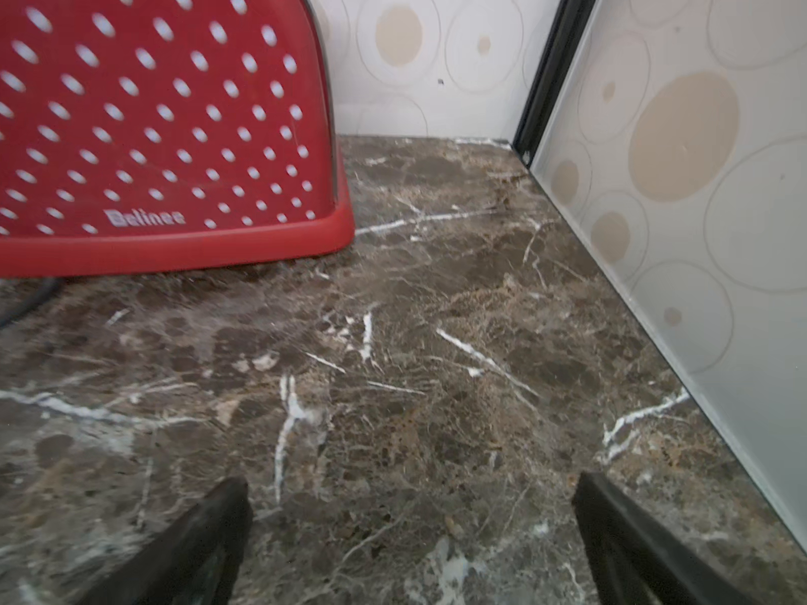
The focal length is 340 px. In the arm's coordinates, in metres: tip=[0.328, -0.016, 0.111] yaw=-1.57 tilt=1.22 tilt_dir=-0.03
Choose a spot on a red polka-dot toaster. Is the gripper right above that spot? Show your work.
Red polka-dot toaster: pixel (128, 131)
Going straight down, the gripper lands at: (391, 557)
Error right in the picture ≈ -0.162 m
Error up in the picture ≈ 0.162 m
Picture right, in the arm's axes = (cos(yaw), sin(yaw)) = (cos(-1.57), sin(-1.57)) = (0.001, -1.000)
Picture up, in the arm's axes = (-sin(yaw), cos(yaw)) = (1.000, 0.001)
Move = error right × picture right + error up × picture up = -0.162 × (0.001, -1.000) + 0.162 × (1.000, 0.001) = (0.162, 0.162) m
New position = tip + move = (0.328, -0.016) + (0.162, 0.162) = (0.490, 0.146) m
Distance to move = √(0.162² + 0.162²) = 0.229 m
Lined up (within 0.02 m)? 0.229 ≥ 0.02, so no
